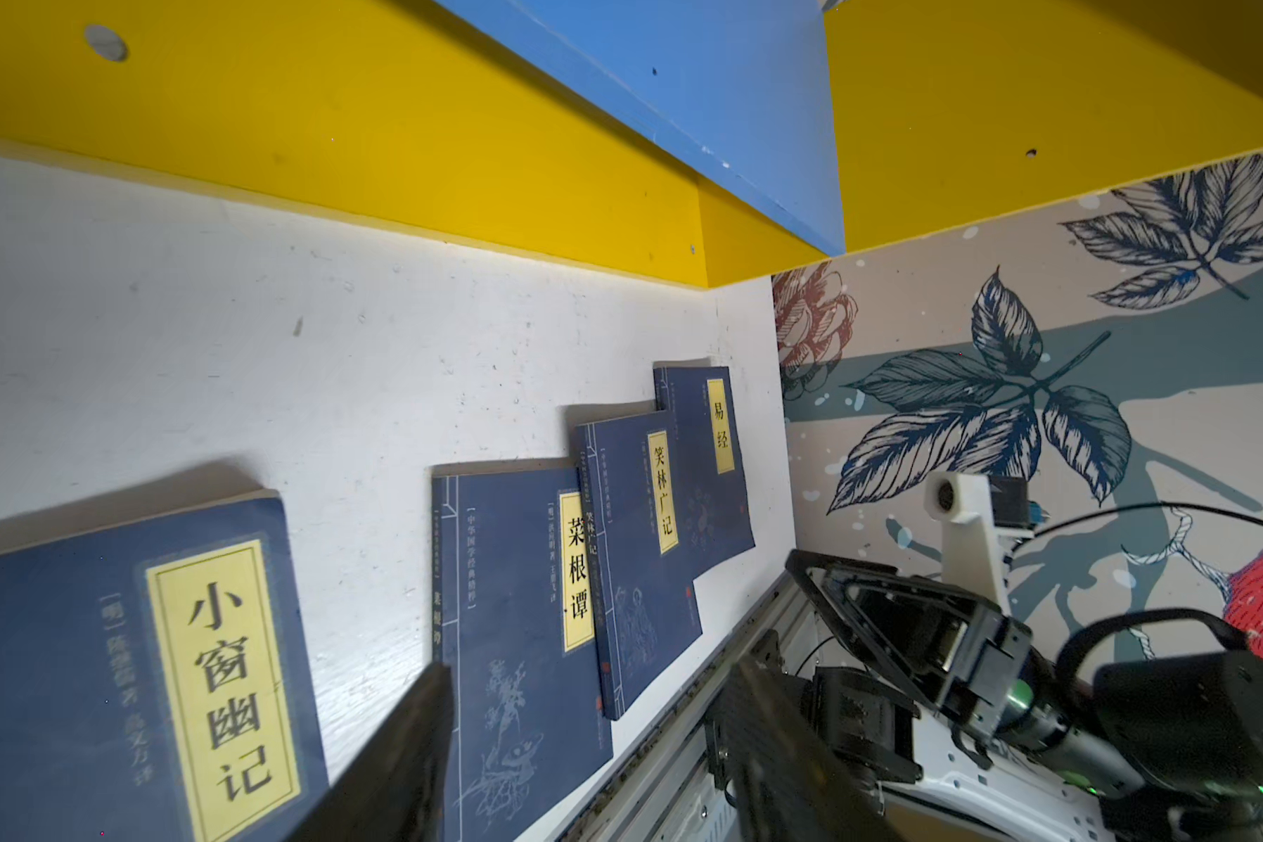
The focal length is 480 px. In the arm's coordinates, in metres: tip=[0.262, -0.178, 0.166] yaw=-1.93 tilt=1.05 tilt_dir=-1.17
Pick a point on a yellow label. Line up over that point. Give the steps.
Yellow label: pixel (208, 591)
Where the gripper would land: (296, 601)
Error right in the image ≈ -0.026 m
Error up in the image ≈ 0.006 m
Image right, in the arm's axes = (cos(yaw), sin(yaw)) = (cos(-1.93), sin(-1.93)) = (-0.352, -0.936)
Image up, in the arm's axes = (-sin(yaw), cos(yaw)) = (0.936, -0.352)
Move = error right · image right + error up · image up = -0.026 · (-0.352, -0.936) + 0.006 · (0.936, -0.352) = (0.015, 0.022) m
Goal = tip + move = (0.262, -0.178) + (0.015, 0.022) = (0.277, -0.156) m
Length of the move = √(0.015² + 0.022²) = 0.027 m
Lined up to begin with (within 0.02 m)? 0.027 ≥ 0.02, so no
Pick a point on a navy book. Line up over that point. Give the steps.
Navy book: pixel (513, 626)
Where the gripper would land: (296, 601)
Error right in the image ≈ 0.117 m
Error up in the image ≈ -0.031 m
Image right, in the arm's axes = (cos(yaw), sin(yaw)) = (cos(-1.93), sin(-1.93)) = (-0.352, -0.936)
Image up, in the arm's axes = (-sin(yaw), cos(yaw)) = (0.936, -0.352)
Move = error right · image right + error up · image up = 0.117 · (-0.352, -0.936) + (-0.031) · (0.936, -0.352) = (-0.070, -0.099) m
Goal = tip + move = (0.262, -0.178) + (-0.070, -0.099) = (0.192, -0.277) m
Length of the move = √((-0.070)² + (-0.099)²) = 0.121 m
Lined up to begin with (within 0.02 m)? 0.121 ≥ 0.02, so no
